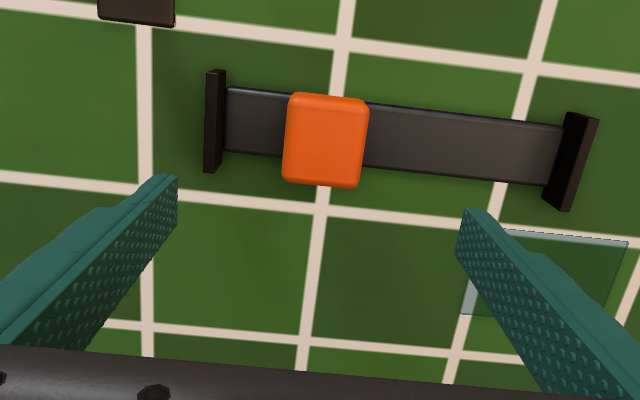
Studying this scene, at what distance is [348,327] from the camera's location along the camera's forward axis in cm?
38.2

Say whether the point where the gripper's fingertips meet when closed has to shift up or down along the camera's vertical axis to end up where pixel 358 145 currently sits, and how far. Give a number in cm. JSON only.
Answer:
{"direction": "up", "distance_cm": 4.1}

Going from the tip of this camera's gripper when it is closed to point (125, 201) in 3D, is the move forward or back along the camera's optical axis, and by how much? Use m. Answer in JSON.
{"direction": "back", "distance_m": 0.043}

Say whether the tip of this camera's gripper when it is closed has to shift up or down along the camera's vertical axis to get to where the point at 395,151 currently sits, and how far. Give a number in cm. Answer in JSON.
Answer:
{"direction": "up", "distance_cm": 4.2}

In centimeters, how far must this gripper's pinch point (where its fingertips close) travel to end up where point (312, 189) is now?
13.2

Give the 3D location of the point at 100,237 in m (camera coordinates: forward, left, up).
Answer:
(0.136, 0.065, -0.011)

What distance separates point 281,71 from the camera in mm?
310

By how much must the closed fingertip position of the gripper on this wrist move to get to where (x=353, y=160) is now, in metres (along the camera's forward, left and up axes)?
(0.072, -0.020, 0.032)

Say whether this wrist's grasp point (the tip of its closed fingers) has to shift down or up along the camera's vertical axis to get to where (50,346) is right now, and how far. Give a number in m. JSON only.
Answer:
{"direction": "down", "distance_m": 0.027}

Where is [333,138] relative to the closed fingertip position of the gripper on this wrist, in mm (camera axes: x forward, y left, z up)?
(67, -8, 45)

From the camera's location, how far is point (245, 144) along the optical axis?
31.9 centimetres

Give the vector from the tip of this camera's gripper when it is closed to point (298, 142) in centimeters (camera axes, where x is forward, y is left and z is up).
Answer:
(6.8, 1.3, 4.2)

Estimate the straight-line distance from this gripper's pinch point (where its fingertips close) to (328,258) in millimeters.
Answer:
156

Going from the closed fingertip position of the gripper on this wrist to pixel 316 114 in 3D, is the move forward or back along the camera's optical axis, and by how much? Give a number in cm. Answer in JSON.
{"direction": "forward", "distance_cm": 6.2}

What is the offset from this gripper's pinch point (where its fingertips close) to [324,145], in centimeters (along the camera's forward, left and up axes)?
(6.9, -0.3, 4.0)

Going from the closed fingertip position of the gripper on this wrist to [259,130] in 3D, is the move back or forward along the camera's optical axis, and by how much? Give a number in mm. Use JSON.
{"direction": "forward", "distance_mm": 107}

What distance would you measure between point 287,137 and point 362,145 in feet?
0.15

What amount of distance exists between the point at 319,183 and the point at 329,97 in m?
0.05

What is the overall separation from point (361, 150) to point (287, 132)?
0.153 feet

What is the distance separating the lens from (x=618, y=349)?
0.367ft
